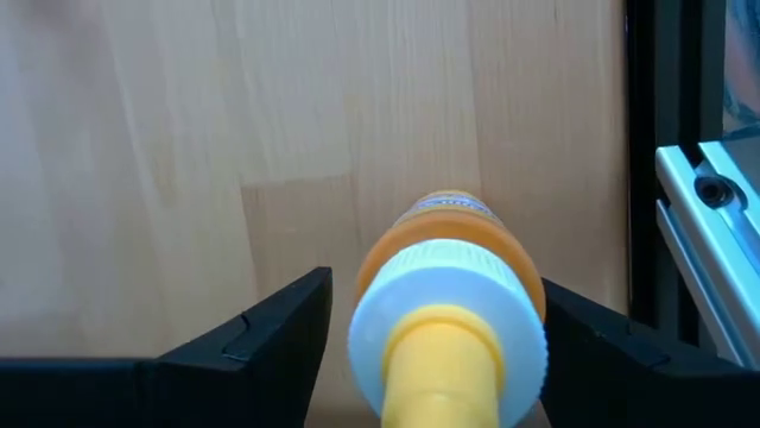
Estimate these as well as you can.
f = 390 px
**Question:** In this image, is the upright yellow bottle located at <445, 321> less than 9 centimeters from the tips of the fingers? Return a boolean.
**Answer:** true

